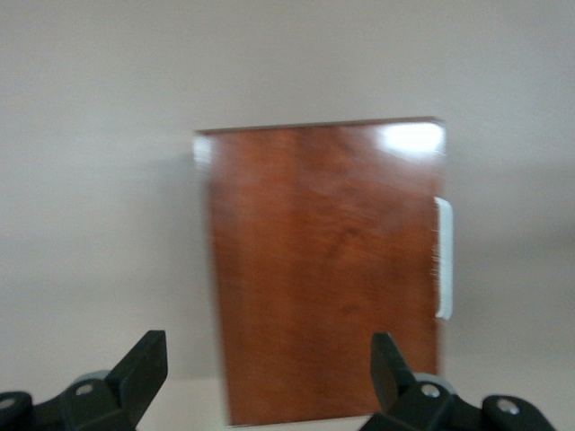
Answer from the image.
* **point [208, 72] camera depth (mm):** 555
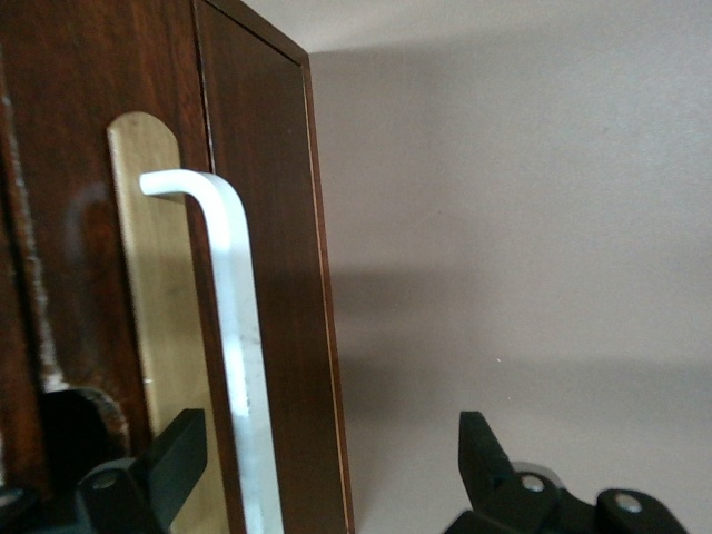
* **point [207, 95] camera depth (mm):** 183
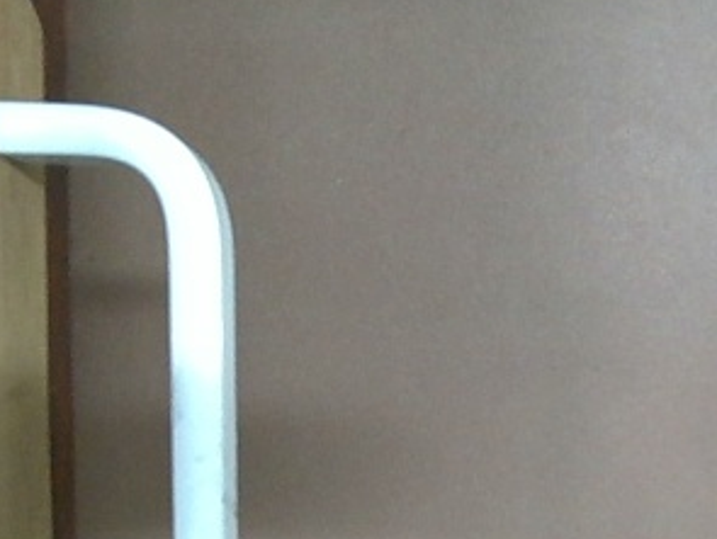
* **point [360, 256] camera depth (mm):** 288
